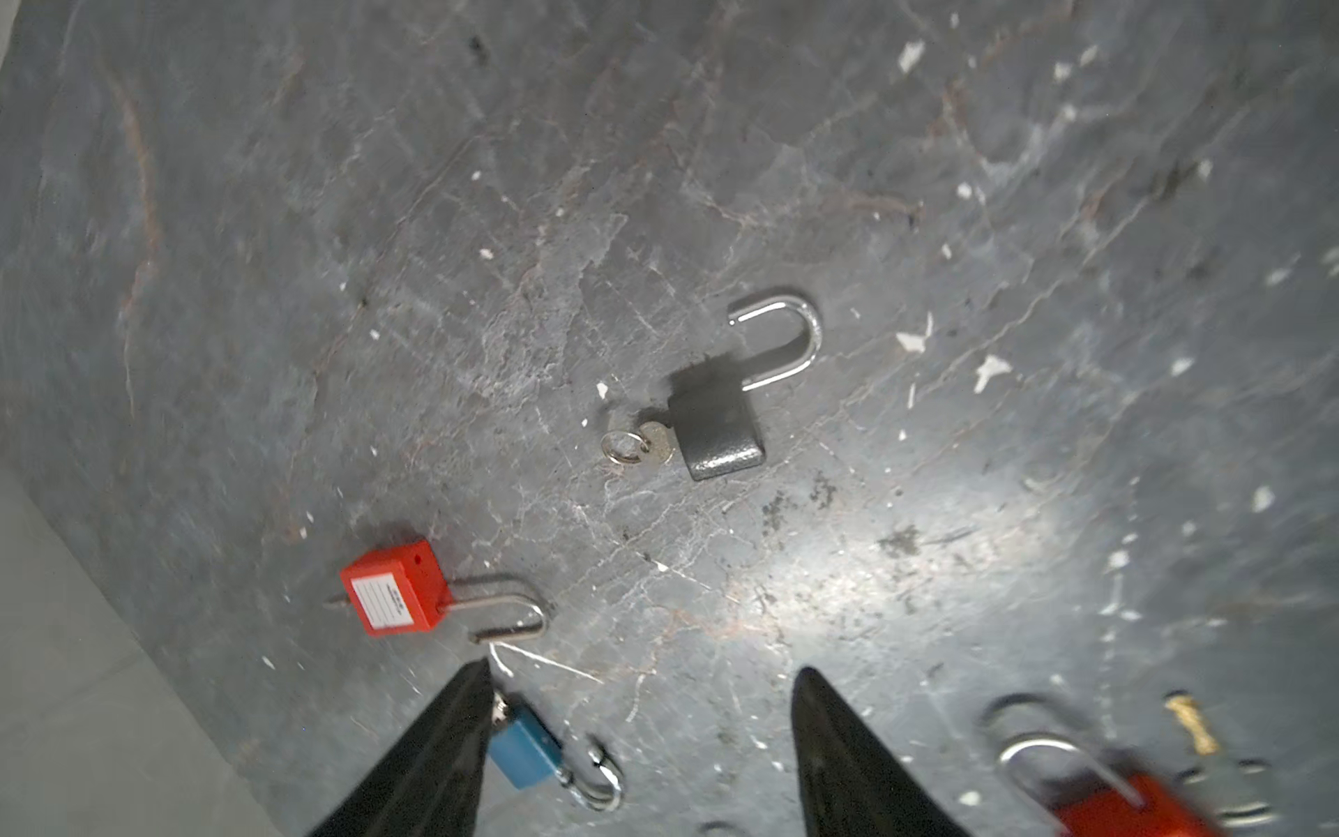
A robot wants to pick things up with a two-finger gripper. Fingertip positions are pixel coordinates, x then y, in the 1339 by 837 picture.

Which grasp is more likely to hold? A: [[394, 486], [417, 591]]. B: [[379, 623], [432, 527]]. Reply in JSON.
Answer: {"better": "B", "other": "finger_hits_object"}

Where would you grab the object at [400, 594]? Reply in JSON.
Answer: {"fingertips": [[381, 529], [450, 625]]}

